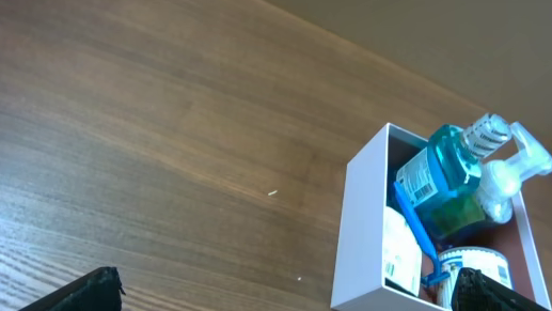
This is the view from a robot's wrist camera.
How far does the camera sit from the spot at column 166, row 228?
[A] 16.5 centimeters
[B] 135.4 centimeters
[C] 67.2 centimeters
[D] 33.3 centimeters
[D]
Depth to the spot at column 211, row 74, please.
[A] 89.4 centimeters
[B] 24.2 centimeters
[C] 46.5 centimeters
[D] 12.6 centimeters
[C]
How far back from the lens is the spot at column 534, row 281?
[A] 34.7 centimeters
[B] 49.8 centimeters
[A]
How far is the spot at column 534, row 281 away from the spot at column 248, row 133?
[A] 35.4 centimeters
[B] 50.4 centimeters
[A]
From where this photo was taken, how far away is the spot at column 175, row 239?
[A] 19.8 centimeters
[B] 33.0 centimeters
[B]
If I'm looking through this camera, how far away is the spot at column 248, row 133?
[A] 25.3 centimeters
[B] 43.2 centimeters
[B]
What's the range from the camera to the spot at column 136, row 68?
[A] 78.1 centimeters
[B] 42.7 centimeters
[B]
